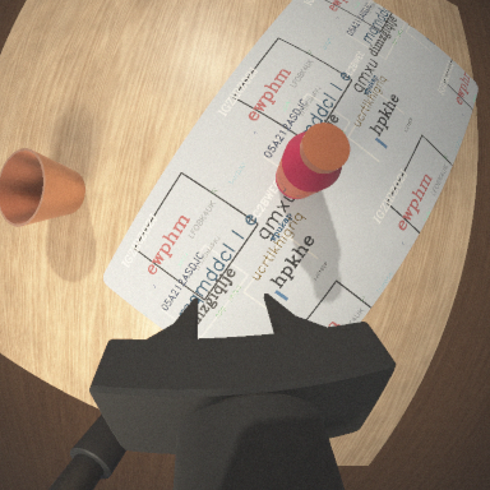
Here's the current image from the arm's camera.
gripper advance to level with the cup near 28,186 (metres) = 0.17
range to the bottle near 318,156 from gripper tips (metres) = 0.10
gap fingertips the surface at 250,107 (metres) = 0.23
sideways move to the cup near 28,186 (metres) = 0.24 left
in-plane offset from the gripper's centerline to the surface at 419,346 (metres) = 0.27 right / 0.14 down
